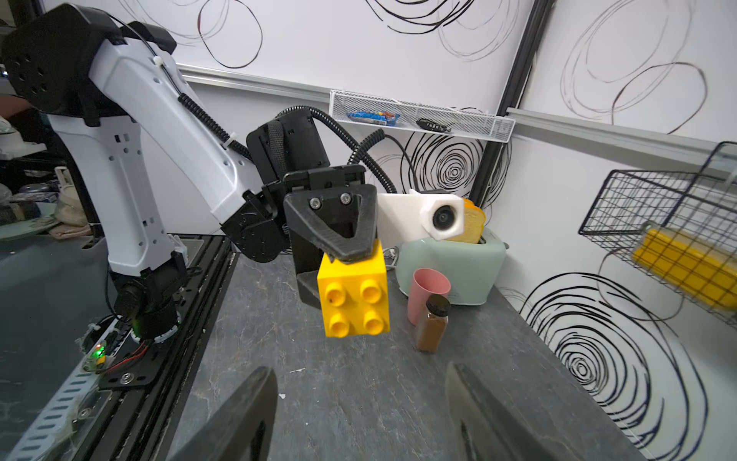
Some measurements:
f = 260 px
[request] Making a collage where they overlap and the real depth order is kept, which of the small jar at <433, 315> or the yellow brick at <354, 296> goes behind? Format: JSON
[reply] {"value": "the small jar"}
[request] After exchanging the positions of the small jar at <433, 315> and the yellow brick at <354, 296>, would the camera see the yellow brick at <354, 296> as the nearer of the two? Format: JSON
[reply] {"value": "no"}
